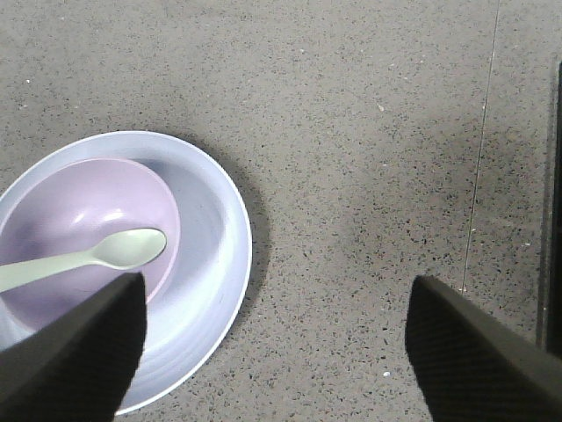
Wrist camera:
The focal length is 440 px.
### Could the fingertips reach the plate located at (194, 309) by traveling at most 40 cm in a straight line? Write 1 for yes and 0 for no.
1

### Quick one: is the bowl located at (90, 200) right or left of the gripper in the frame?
left

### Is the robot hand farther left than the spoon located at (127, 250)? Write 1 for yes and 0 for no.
0

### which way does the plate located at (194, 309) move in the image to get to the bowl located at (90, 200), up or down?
up

